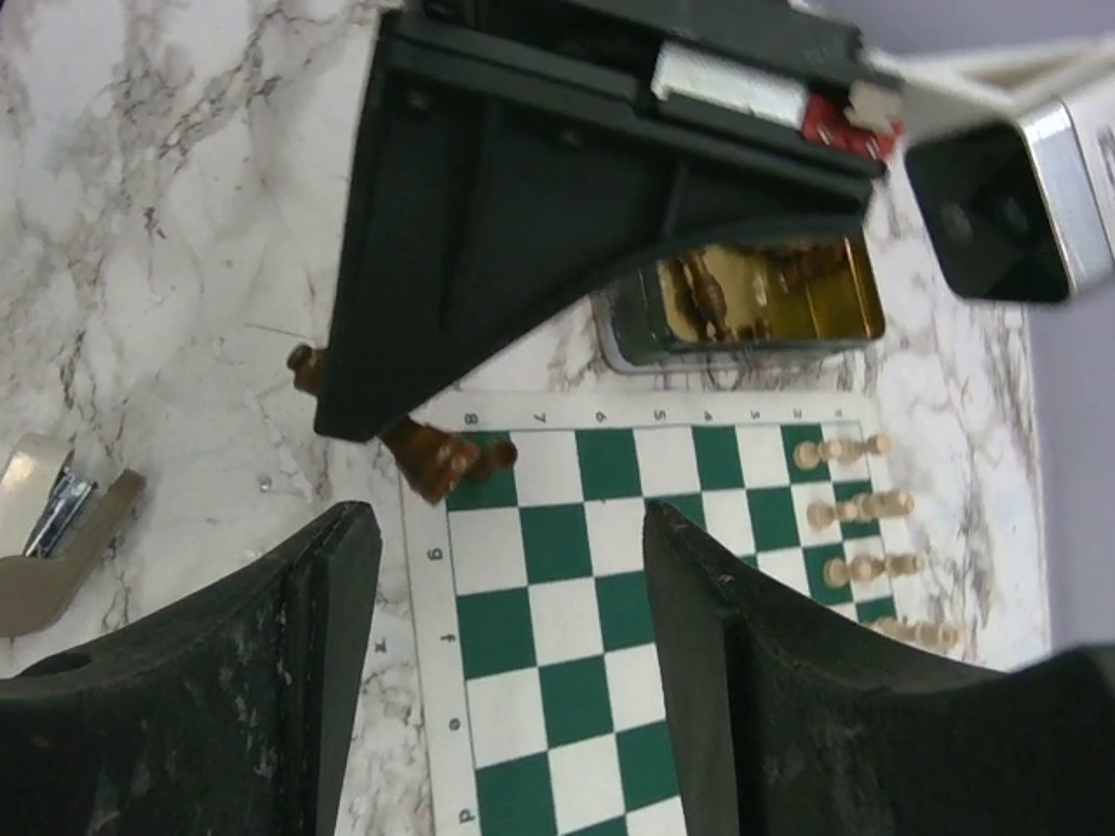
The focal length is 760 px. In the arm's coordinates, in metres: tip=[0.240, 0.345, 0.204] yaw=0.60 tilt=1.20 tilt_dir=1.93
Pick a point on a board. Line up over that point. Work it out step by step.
Board: at (537, 657)
Spot straight below the gripper: (283, 572)
Gap right in the picture ≈ 0.117 m
Gap up in the picture ≈ -0.036 m
Picture right, in the arm's axes = (cos(yaw), sin(yaw)) = (cos(0.60), sin(0.60)) = (0.825, 0.565)
Picture up, in the arm's axes = (-sin(yaw), cos(yaw)) = (-0.565, 0.825)
Move = gap right × picture right + gap up × picture up = 0.117 × (0.825, 0.565) + (-0.036) × (-0.565, 0.825) = (0.117, 0.036) m
New position = tip + move = (0.240, 0.345) + (0.117, 0.036) = (0.357, 0.381) m
Length of the move = √(0.117² + 0.036²) = 0.122 m
Lined up before the move (within 0.02 m)? 0.122 ≥ 0.02, so no
